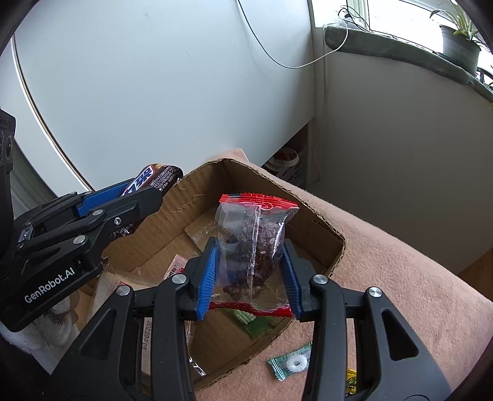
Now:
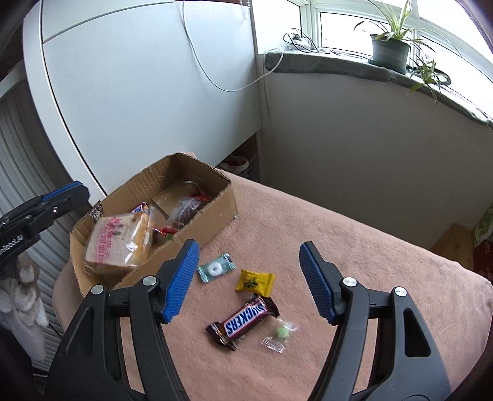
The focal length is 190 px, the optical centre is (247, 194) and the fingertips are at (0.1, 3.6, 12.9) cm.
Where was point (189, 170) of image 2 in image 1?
[248, 187]
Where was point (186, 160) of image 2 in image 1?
[241, 170]
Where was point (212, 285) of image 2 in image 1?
[290, 381]
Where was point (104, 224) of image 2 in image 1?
[110, 284]
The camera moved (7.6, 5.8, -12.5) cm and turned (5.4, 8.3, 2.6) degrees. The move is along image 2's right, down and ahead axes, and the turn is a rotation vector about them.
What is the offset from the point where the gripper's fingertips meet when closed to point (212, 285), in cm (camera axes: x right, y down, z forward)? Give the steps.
In image 1: (290, 381)
Lens distortion: too large to triangulate
Depth by eye ≈ 21.5 cm
Right of the camera ≈ -4.4 cm
Down from the camera ≈ 11.2 cm
From the fingertips = (right, down, depth) − fingertips = (-4.4, 11.2, 21.5) − (0.1, 3.6, 12.9) = (-4.5, 7.6, 8.6) cm
Would the fingertips close on that exact spot? no
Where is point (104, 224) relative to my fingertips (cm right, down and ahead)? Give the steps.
In image 1: (110, 284)
Lens distortion: too large to triangulate
Depth by eye ≈ 21.3 cm
Right of the camera ≈ -20.6 cm
Down from the camera ≈ 4.2 cm
From the fingertips = (right, down, depth) − fingertips = (-20.6, 4.2, 21.3) − (0.1, 3.6, 12.9) = (-20.7, 0.6, 8.4) cm
Would the fingertips close on that exact spot? no
